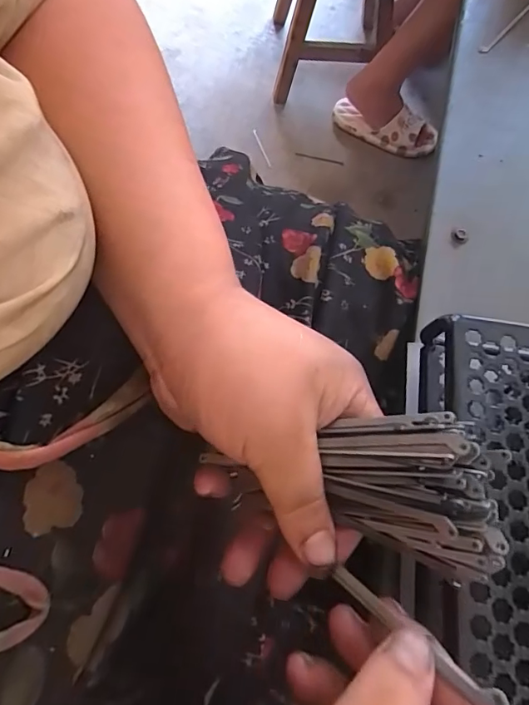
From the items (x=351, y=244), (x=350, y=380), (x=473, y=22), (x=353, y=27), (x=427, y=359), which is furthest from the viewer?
(x=353, y=27)

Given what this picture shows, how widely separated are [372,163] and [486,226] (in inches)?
25.89

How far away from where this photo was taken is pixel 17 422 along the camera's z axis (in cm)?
20.9

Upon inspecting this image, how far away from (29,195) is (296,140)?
0.929m

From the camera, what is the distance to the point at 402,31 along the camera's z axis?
2.725 feet

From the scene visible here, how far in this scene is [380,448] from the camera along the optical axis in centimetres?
19.0

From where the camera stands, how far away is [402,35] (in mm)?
836

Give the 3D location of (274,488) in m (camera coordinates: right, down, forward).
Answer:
(0.005, 0.049, 0.194)

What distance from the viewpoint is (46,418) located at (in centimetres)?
21.5

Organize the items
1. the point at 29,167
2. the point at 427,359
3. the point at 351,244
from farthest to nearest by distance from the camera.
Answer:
the point at 351,244
the point at 427,359
the point at 29,167

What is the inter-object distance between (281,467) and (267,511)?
0.051 metres

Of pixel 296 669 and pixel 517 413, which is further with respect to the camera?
pixel 517 413

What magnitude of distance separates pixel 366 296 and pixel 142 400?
199 millimetres

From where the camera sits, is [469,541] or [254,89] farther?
[254,89]

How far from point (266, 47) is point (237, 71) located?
4.17 inches

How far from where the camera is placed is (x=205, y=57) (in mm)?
1017

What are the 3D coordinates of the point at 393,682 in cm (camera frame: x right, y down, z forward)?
(3.9, 9.4, 15.9)

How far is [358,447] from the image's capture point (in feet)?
0.635

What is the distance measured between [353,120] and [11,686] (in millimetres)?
1021

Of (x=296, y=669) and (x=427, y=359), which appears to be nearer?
(x=296, y=669)

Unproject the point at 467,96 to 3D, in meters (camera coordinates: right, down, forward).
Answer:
(0.193, -0.243, 0.399)

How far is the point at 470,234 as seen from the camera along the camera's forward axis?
35.9cm

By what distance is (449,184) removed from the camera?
0.365 meters
